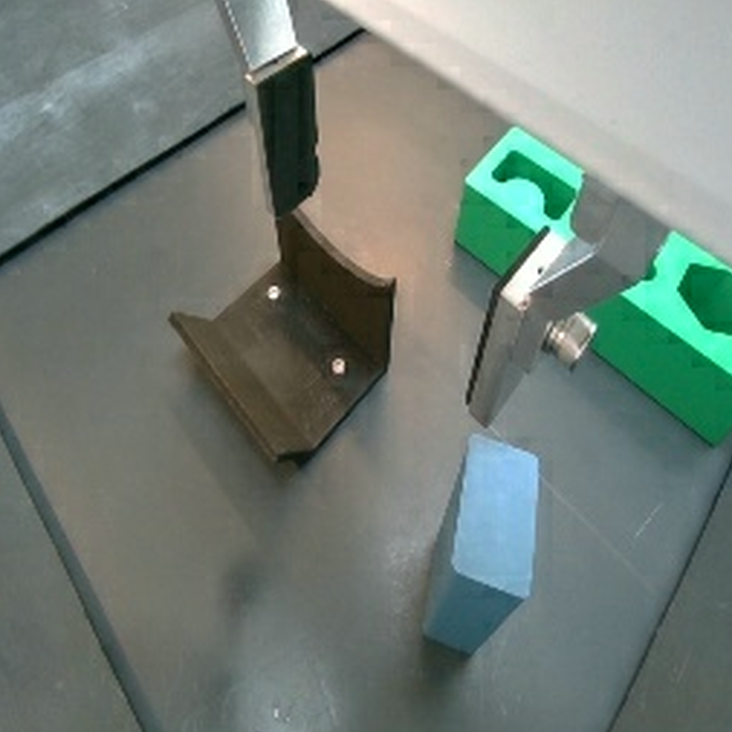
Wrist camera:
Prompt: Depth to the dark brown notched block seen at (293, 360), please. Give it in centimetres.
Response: 34 centimetres.

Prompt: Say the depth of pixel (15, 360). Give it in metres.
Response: 0.34 metres.

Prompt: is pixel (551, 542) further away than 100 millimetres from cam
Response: Yes.

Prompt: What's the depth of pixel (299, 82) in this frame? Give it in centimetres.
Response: 16 centimetres.

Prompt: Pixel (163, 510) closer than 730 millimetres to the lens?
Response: Yes.

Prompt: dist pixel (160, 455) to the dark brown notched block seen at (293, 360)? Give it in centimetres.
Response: 11 centimetres.

